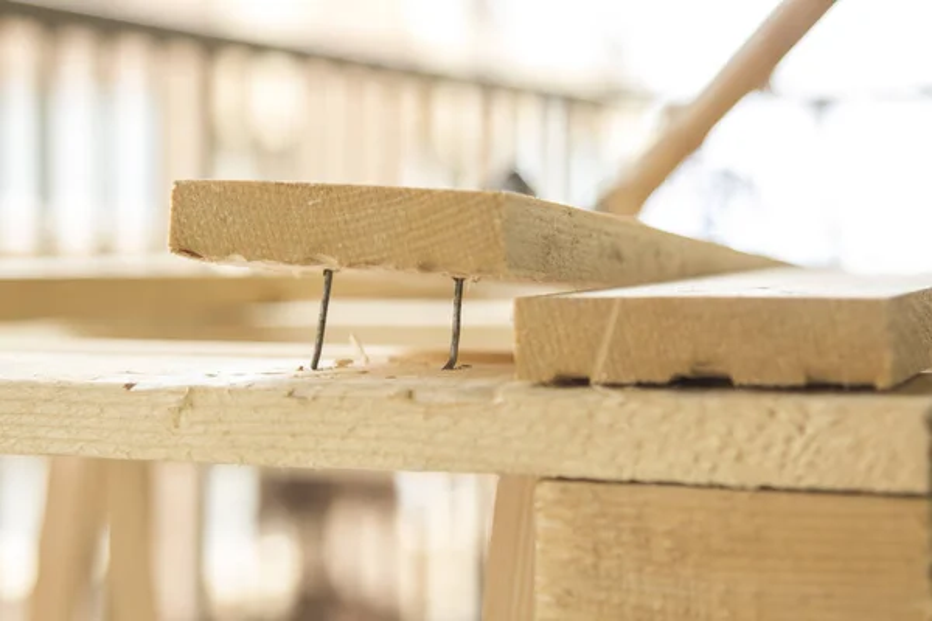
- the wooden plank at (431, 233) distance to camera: 54 cm
